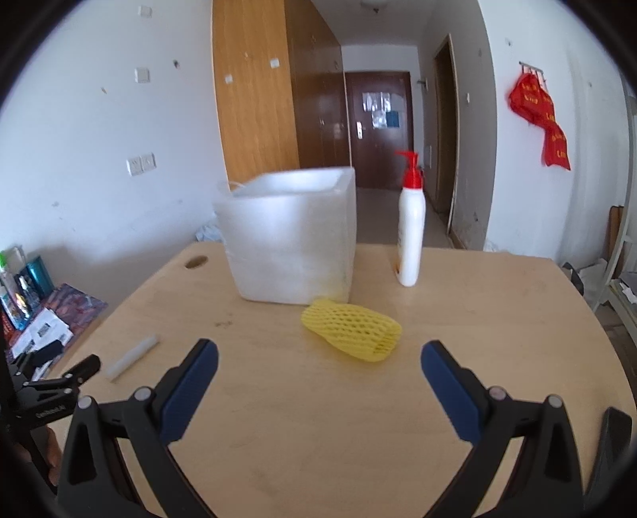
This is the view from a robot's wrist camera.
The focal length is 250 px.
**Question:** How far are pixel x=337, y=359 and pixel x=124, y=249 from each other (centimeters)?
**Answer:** Approximately 116.5 centimeters.

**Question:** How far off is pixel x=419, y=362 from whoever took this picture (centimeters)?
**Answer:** Approximately 24.0 centimeters.

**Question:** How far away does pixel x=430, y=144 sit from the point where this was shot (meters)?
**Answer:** Approximately 2.673 meters.

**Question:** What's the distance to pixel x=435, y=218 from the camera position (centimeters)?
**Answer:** 255.3 centimeters or so.

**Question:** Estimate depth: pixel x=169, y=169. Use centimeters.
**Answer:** 109.8 centimeters from the camera.

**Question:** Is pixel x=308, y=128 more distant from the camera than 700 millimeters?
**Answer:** Yes.

